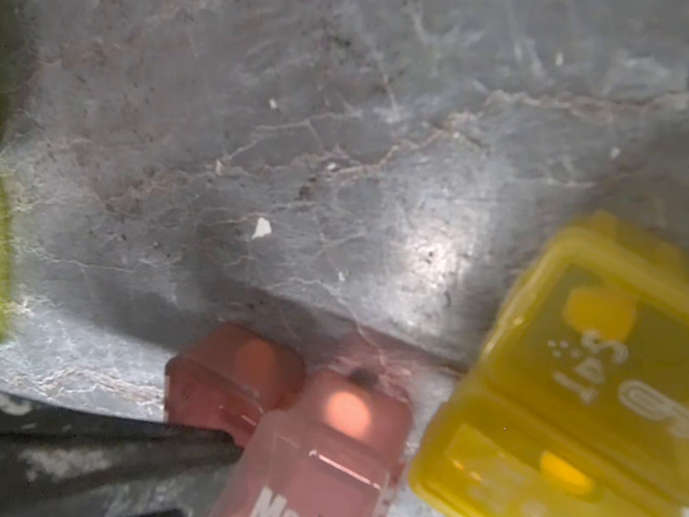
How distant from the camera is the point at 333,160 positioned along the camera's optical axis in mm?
123

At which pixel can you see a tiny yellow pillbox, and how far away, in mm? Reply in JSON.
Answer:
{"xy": [623, 404], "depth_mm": 91}

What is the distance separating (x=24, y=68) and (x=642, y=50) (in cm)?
14.6

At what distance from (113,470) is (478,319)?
80 millimetres

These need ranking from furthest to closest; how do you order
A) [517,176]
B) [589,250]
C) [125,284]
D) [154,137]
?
[125,284], [154,137], [517,176], [589,250]

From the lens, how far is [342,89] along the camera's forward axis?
0.117m

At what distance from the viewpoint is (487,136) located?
10.9 centimetres

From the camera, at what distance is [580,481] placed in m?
0.098

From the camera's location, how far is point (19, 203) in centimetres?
17.0

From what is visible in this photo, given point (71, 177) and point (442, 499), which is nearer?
point (442, 499)

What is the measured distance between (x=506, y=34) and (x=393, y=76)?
2.2 cm

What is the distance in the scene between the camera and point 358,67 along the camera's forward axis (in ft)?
0.373

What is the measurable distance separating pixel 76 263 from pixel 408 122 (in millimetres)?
113

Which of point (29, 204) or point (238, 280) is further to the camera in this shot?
point (29, 204)

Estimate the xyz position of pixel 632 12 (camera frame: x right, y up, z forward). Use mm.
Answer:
(45, 36, 93)

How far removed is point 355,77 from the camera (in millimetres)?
115

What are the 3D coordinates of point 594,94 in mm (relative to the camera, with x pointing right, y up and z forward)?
(42, 26, 99)

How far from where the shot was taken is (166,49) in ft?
0.426
